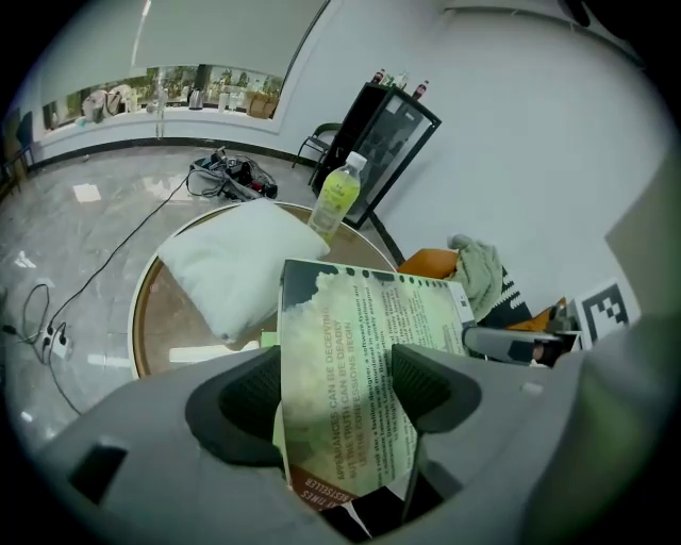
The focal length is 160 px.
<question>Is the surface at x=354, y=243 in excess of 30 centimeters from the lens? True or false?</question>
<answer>True.</answer>
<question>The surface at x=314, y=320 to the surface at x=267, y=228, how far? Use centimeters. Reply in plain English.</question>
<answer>Close to 20.7 centimeters.</answer>
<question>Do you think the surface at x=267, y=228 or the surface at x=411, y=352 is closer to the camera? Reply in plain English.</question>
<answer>The surface at x=411, y=352, by the look of it.</answer>
